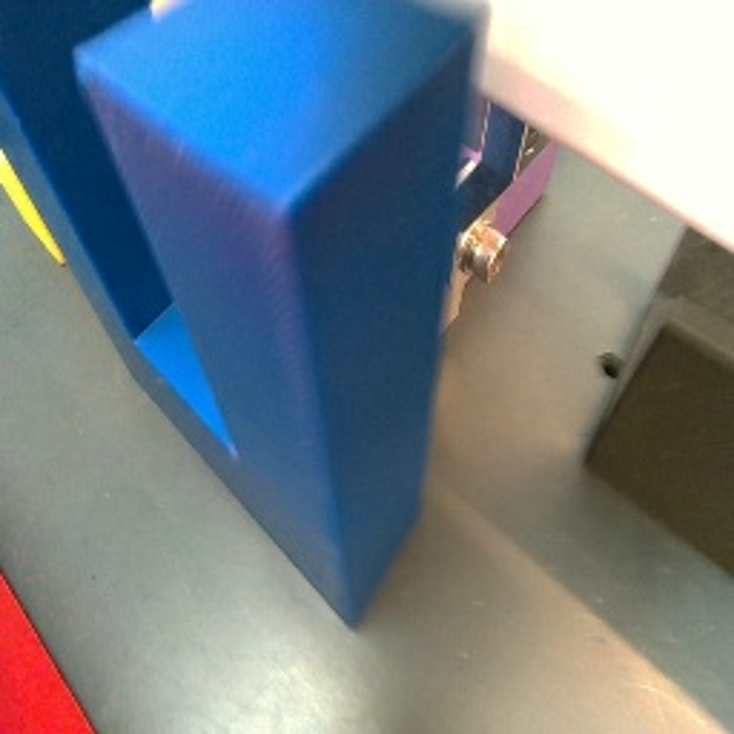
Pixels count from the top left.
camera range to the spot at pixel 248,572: 12 centimeters.
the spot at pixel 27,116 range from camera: 8 centimeters.
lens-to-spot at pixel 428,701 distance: 11 centimeters.
